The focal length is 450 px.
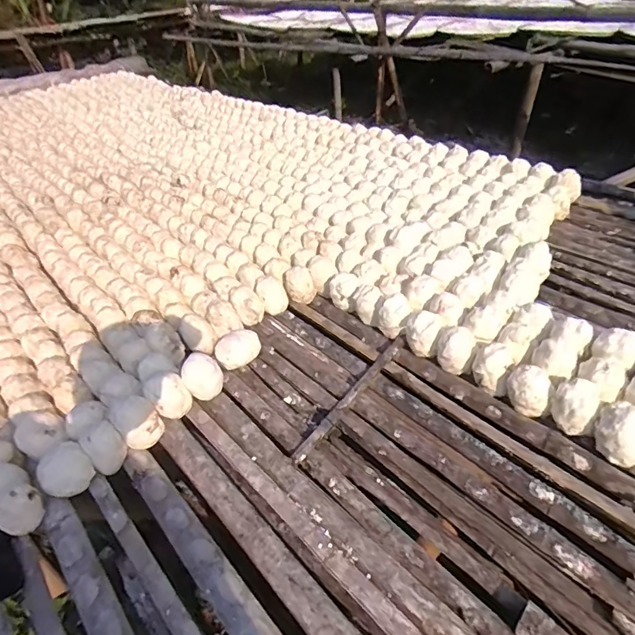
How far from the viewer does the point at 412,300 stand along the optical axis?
1.045m

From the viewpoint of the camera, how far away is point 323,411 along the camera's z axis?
934mm

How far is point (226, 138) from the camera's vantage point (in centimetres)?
213.7

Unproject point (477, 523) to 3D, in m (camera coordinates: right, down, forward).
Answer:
(0.250, 0.322, 0.698)

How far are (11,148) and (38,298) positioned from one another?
160.7 cm

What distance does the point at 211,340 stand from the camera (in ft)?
3.484

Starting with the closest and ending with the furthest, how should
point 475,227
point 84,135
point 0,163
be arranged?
point 475,227
point 0,163
point 84,135

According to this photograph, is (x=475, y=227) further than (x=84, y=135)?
No

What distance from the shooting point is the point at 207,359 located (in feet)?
3.019

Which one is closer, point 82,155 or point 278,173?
point 278,173

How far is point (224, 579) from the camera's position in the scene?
25.97 inches

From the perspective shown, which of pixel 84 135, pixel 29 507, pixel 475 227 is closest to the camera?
pixel 29 507

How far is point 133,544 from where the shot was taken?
0.725 metres

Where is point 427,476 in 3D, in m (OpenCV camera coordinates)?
(0.191, 0.278, 0.779)

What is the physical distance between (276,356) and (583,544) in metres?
0.681

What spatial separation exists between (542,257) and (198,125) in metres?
1.998

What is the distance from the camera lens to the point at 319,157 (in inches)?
73.00

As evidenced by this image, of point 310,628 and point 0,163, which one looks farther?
point 0,163

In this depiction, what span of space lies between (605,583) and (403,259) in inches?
30.40

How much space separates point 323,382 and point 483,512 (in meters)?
0.397

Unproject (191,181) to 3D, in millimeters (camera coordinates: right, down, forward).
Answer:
(-501, -542, 1776)

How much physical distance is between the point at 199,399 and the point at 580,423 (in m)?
0.710

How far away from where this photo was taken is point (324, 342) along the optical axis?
3.570 ft
